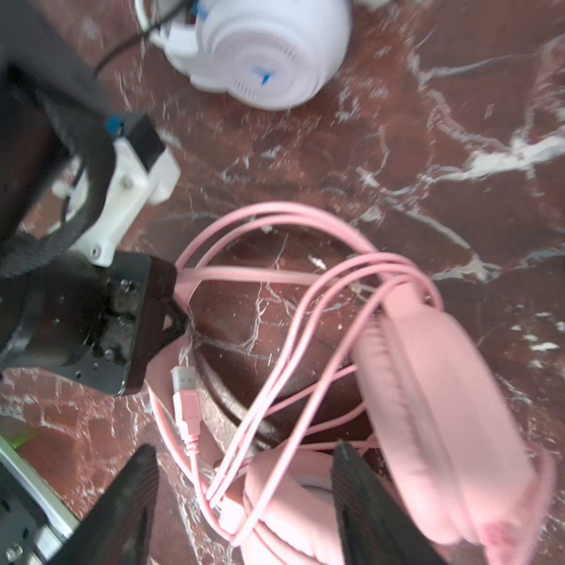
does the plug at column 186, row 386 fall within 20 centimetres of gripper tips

yes

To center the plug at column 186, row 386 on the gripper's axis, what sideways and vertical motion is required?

left: 3.3 centimetres, then down: 5.9 centimetres

